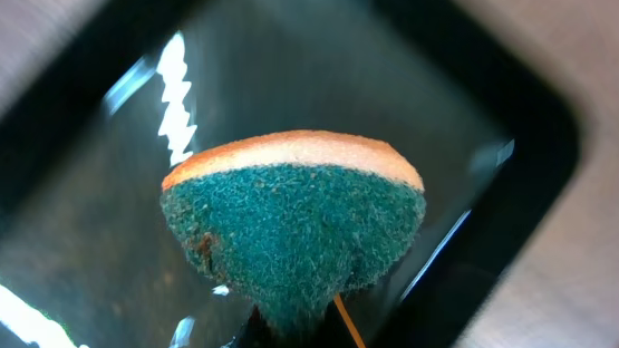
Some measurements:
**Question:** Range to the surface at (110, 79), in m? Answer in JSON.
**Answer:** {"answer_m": 0.167}

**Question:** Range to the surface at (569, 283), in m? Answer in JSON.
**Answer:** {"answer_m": 0.201}

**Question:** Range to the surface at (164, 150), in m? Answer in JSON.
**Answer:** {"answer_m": 0.170}

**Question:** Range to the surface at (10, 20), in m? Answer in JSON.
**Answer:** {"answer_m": 0.161}

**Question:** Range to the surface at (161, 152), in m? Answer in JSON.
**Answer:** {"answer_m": 0.170}

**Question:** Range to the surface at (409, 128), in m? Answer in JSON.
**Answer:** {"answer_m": 0.189}

